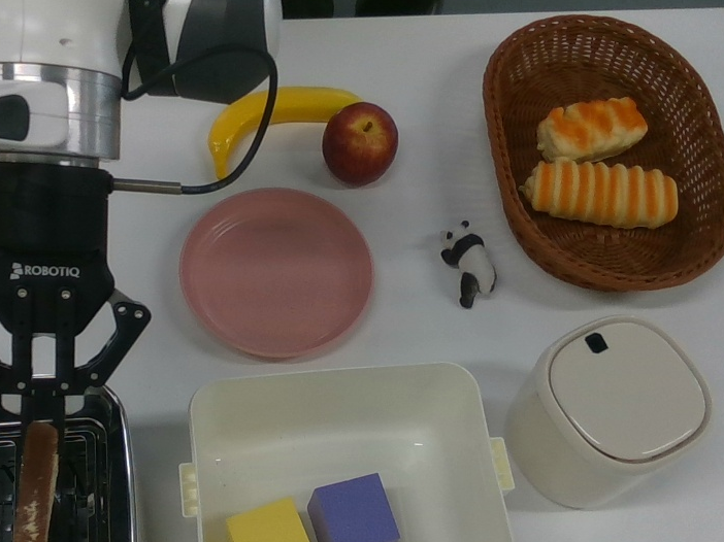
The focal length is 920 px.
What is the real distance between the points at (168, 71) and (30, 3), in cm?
11.7
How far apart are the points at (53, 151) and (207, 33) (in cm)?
13.3
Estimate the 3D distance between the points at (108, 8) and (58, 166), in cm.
10.0
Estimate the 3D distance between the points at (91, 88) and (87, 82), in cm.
0.4
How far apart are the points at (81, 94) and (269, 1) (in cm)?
15.3
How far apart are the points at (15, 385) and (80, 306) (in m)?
0.062
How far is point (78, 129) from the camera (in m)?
0.520
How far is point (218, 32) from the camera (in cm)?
57.8
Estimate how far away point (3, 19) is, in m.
0.513
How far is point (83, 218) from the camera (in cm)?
53.6
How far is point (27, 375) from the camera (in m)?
0.561
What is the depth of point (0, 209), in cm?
53.1
